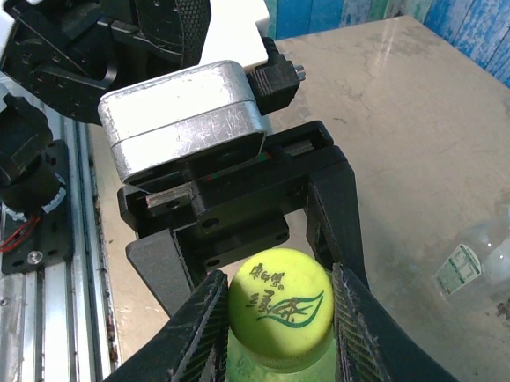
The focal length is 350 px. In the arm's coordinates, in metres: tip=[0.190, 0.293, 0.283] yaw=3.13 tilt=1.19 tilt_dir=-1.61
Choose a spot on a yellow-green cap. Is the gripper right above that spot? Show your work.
Yellow-green cap: pixel (280, 290)
Going straight down, the gripper lands at: (281, 287)
Gap right in the picture: about 0.000 m
Gap up in the picture: about -0.002 m
Picture right, in the arm's axes = (cos(yaw), sin(yaw)) = (cos(3.13), sin(3.13)) = (-1.000, 0.012)
Picture up, in the arm's axes = (-sin(yaw), cos(yaw)) = (-0.012, -1.000)
Move = gap right * picture right + gap up * picture up = 0.000 * (-1.000, 0.012) + (-0.002) * (-0.012, -1.000) = (0.000, 0.002) m
New position = tip + move = (0.190, 0.293) + (0.000, 0.002) = (0.190, 0.295) m
Distance to move = sqrt(0.000^2 + 0.002^2) = 0.002 m
Lined up (within 0.02 m)? 0.002 < 0.02, so yes
